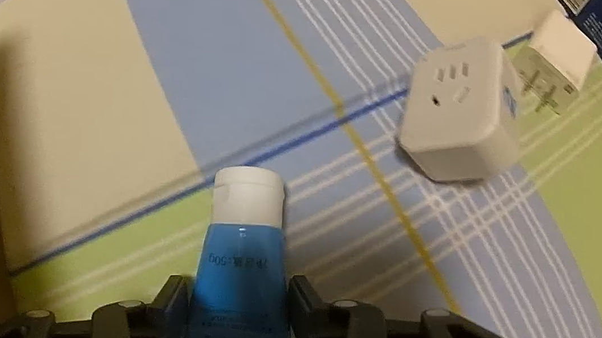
Question: Out of the white charger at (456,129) and the white cap at (249,195), which is bigger in real life?
Answer: The white charger

Question: Ignoring horizontal offset, is the white cap at (249,195) down or up from the white charger in the frame?
Answer: Down

Question: Which way, left or right, should the white charger be dragged across the image to reach the white cap at (249,195)?
Answer: Left

